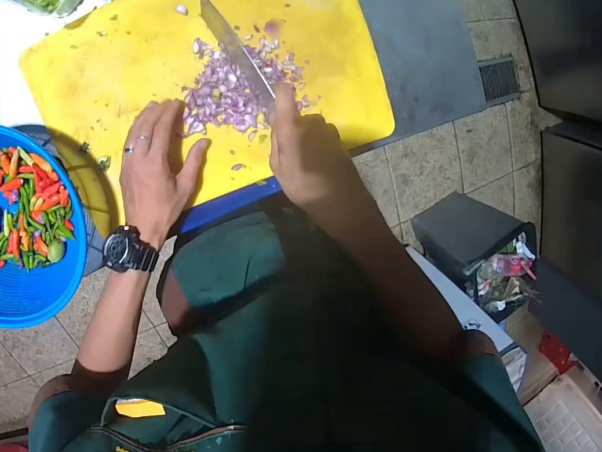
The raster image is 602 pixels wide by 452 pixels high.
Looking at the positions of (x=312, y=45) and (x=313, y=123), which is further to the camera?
(x=312, y=45)

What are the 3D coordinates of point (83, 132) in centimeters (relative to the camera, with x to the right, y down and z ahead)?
(-26.6, -12.7, 37.8)

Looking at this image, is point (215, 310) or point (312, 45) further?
point (312, 45)

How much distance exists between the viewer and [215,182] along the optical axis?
1.493ft

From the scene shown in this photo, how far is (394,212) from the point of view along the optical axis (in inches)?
60.33

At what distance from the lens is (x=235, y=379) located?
0.229 metres

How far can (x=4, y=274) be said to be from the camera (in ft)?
1.255

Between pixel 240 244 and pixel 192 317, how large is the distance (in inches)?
4.18

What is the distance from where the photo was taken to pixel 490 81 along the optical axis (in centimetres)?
146.8

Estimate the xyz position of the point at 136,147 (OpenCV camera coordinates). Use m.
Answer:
(-0.181, -0.093, 0.364)

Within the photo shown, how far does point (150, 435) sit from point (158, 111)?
339mm

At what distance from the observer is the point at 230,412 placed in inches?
8.04

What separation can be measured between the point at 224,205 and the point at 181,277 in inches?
4.43

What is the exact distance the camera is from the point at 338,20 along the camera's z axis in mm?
425

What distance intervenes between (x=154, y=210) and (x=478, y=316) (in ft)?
3.603

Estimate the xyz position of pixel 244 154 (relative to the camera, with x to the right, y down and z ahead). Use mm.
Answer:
(-71, -93, 453)

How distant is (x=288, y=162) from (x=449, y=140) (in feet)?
4.604

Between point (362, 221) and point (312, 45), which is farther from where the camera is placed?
point (312, 45)

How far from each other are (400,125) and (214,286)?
364 millimetres

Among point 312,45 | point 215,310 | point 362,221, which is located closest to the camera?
point 362,221

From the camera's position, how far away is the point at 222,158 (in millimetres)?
448

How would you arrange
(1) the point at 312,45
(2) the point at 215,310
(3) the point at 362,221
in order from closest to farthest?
(3) the point at 362,221 < (2) the point at 215,310 < (1) the point at 312,45

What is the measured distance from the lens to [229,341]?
10.48 inches
